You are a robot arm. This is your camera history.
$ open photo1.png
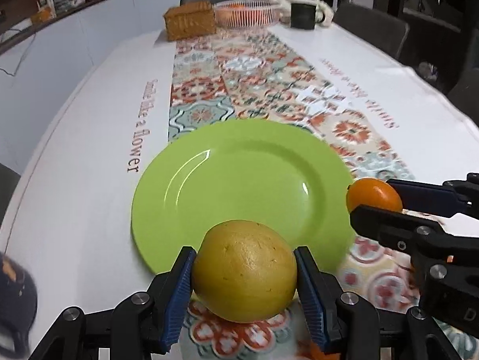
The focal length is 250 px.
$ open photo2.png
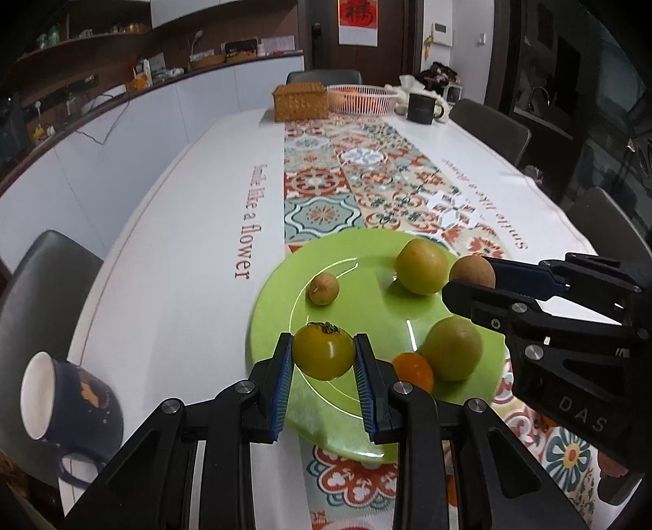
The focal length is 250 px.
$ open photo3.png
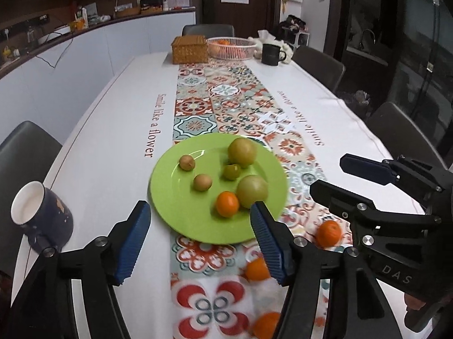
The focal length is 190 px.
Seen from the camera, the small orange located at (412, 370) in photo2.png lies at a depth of 0.150 m.
